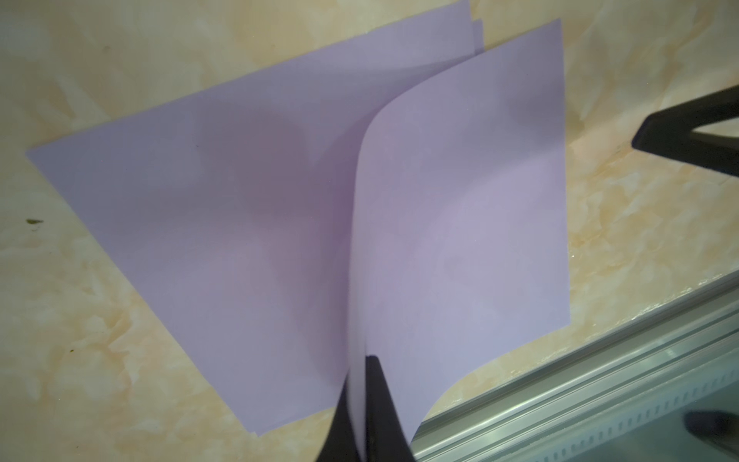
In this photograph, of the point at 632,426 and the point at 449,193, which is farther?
the point at 632,426

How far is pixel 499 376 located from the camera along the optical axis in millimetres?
219

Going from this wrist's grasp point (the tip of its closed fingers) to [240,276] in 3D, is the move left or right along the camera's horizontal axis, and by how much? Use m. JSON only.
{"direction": "left", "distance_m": 0.070}

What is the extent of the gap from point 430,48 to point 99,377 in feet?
0.817

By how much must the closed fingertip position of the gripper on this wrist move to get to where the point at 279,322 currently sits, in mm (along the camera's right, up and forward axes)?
(-54, -5, 64)

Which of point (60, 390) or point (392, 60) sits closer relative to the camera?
point (392, 60)

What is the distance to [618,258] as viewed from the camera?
0.622 ft

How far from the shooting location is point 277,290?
0.151 m

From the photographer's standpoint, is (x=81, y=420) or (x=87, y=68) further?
(x=81, y=420)

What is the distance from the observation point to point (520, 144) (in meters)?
0.142

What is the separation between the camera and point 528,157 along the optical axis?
146mm

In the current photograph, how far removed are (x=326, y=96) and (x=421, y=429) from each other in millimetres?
259

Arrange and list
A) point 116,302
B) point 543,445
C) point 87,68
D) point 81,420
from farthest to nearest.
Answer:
point 543,445
point 81,420
point 116,302
point 87,68

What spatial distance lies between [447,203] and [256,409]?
186 millimetres

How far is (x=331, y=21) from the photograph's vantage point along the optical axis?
4.28 inches

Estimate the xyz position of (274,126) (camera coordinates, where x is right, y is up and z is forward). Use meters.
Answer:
(-0.042, 0.043, 0.119)

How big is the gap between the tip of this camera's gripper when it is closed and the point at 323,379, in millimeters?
107

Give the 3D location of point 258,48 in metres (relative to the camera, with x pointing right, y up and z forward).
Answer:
(-0.045, 0.069, 0.108)

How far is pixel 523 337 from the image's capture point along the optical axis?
0.203 metres

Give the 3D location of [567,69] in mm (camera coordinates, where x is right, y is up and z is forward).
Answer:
(103, 75, 133)

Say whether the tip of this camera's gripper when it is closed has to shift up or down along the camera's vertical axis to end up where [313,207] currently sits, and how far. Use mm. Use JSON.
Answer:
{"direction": "up", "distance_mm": 59}

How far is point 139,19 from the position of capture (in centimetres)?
9.8

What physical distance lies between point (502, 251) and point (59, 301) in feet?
0.813

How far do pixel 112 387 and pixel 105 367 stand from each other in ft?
0.051

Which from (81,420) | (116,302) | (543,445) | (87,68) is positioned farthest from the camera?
(543,445)

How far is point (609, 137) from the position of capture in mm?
151

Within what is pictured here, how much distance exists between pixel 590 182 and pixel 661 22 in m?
0.079
